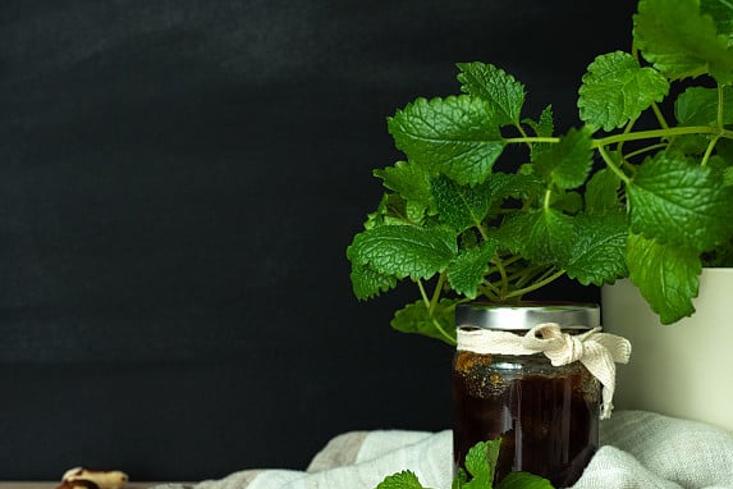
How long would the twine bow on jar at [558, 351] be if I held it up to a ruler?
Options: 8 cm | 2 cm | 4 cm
8 cm
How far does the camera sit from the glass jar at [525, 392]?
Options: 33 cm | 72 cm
72 cm
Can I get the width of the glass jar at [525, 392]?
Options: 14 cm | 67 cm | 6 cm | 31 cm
6 cm
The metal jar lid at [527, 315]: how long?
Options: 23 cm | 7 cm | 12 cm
7 cm
